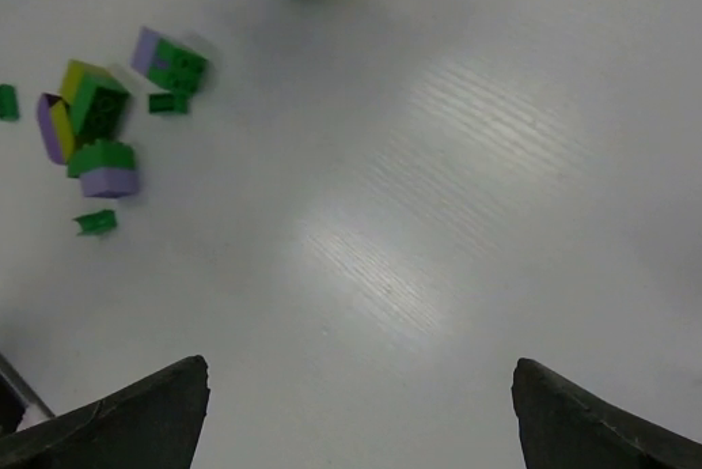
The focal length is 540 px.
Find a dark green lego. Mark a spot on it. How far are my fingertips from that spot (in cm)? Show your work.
Where the fingertips would meet: at (358, 369), depth ≈ 14.9 cm
Dark green lego: at (6, 94), depth ≈ 50.4 cm
Forward = object depth - fingertip depth = 50.4 - 14.9 = 35.5 cm
Right of the fingertips ≈ -35.0 cm
Down from the fingertips ≈ -21.8 cm
Total distance = sqrt(forward^2 + right^2 + down^2) = sqrt(35.5^2 + (-35.0)^2 + (-21.8)^2) = 54.4 cm
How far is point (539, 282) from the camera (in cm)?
31.3
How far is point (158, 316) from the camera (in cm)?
45.9
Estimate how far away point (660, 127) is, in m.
0.28
